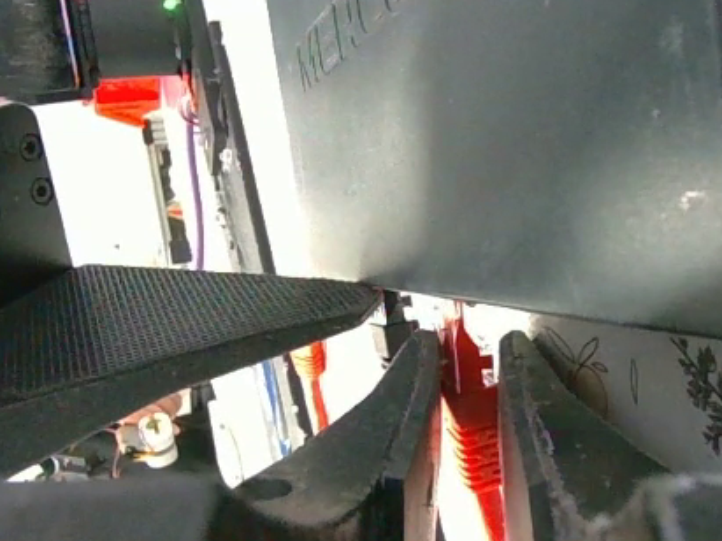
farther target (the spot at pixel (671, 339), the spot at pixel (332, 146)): the spot at pixel (332, 146)
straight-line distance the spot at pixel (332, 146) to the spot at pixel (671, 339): 0.087 metres
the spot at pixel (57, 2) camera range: 0.480 metres
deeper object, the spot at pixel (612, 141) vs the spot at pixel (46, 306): the spot at pixel (46, 306)
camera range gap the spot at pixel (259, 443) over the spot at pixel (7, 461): 0.450 metres
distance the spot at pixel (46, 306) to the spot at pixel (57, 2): 0.369 metres
